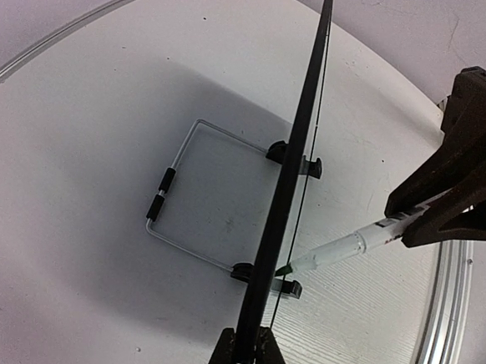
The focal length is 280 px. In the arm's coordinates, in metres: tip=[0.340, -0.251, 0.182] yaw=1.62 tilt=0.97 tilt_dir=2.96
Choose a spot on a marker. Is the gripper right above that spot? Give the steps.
Marker: at (387, 230)
Going straight down, the gripper lands at: (191, 332)
Offset right in the image ≈ 0.049 m
Offset up in the image ≈ 0.037 m
Image right, in the arm's axes = (cos(yaw), sin(yaw)) = (cos(1.62), sin(1.62)) = (-0.049, 0.999)
Image up, in the arm's axes = (-sin(yaw), cos(yaw)) = (-0.999, -0.049)
Move = offset right · image right + offset up · image up = 0.049 · (-0.049, 0.999) + 0.037 · (-0.999, -0.049) = (-0.039, 0.047) m
Target = tip + move = (0.340, -0.251) + (-0.039, 0.047) = (0.301, -0.204) m
Distance to move = √((-0.039)² + 0.047²) = 0.061 m
Lined up (within 0.02 m)? 0.061 ≥ 0.02, so no
